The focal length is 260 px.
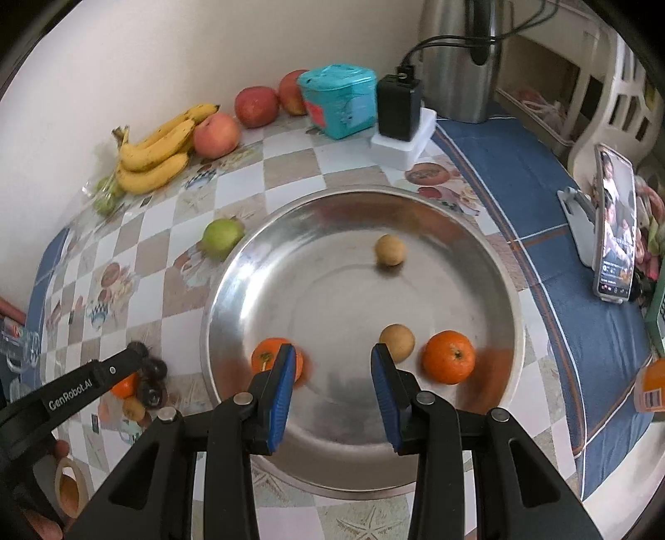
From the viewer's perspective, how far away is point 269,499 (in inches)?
5.55

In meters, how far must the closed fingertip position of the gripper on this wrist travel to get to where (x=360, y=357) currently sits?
0.06

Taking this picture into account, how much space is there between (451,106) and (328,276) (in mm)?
317

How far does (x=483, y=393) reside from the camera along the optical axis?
140mm

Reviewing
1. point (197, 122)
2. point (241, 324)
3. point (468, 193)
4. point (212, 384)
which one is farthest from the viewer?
point (197, 122)

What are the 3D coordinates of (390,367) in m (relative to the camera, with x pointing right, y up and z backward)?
(0.024, -0.033, -0.097)

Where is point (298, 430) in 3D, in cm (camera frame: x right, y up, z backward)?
(-2.4, -10.5, -16.2)

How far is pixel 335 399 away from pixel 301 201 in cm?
16.0

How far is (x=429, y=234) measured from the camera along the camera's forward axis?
0.652ft

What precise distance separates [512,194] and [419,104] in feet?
0.46

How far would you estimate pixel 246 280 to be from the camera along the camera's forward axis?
203 mm

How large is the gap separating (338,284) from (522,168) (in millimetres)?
285

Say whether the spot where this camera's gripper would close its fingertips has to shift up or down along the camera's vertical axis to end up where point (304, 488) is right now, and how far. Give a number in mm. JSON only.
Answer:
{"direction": "down", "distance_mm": 86}

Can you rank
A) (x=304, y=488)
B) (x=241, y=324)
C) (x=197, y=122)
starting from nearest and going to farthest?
1. (x=304, y=488)
2. (x=241, y=324)
3. (x=197, y=122)

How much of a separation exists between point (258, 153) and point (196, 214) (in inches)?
4.60

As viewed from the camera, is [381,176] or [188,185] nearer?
[381,176]

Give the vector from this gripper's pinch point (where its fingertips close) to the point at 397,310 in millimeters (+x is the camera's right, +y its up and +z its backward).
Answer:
(50, 18, -62)

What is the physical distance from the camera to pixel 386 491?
0.11m

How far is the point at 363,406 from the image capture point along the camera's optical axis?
16.6 centimetres

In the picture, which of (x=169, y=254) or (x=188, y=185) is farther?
(x=188, y=185)

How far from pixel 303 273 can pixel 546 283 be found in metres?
0.23

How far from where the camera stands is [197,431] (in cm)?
6.4

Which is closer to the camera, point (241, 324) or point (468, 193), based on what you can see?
point (241, 324)

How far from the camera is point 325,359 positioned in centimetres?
18.4

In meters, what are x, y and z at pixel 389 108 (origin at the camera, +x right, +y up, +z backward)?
(0.056, 0.171, -0.198)

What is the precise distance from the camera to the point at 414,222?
0.20m

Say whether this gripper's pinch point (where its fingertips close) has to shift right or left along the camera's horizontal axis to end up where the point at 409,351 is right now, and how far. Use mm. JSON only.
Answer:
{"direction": "right", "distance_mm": 51}
